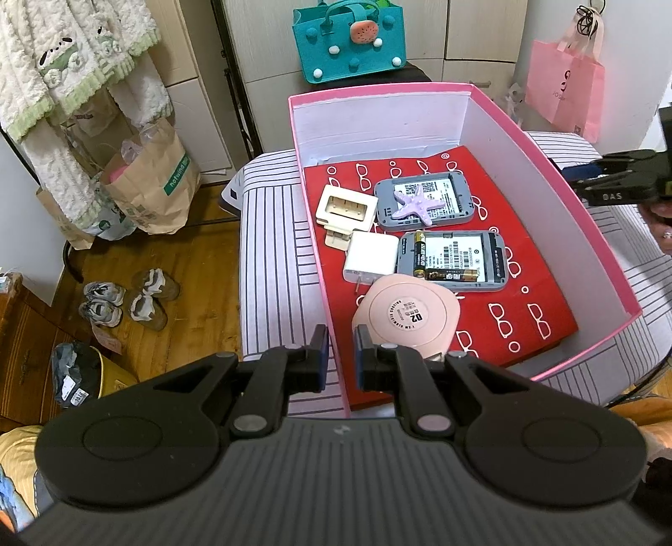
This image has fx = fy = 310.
Prompt: Given the cream holder @ (347, 208) and the pink box @ (553, 174), return the one closer to the camera.
Response: Comparing the cream holder @ (347, 208) and the pink box @ (553, 174), the smaller distance from the camera belongs to the pink box.

Prompt: What is the Euclidean distance between the pink box @ (553, 174) and the battery @ (445, 275)?
Response: From the pink box @ (553, 174) to the battery @ (445, 275) it is 130 millimetres.

Prompt: Determine whether the white charger @ (370, 258) is wider than 90 millimetres.
Response: No

Prompt: In terms of distance to the camera, which is greater: the pink round case @ (405, 315) or the purple starfish @ (414, 204)?
Response: Depth comparison of the pink round case @ (405, 315) and the purple starfish @ (414, 204): the farther is the purple starfish.

